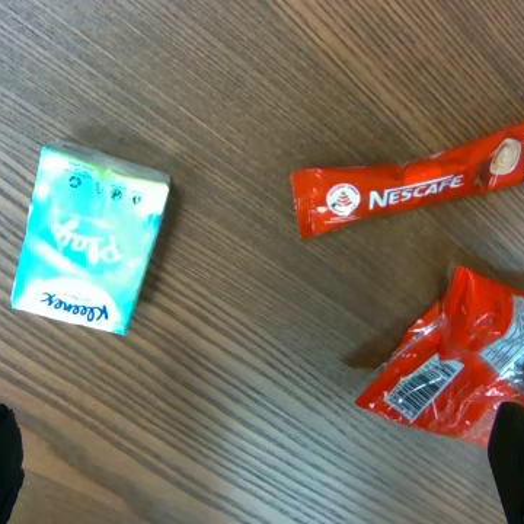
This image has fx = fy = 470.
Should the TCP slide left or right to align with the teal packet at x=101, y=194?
From what I can see, left.

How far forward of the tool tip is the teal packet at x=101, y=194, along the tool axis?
11 cm more.

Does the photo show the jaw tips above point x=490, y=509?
Yes.

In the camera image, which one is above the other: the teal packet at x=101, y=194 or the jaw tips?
In the camera image, the teal packet at x=101, y=194 is above the jaw tips.

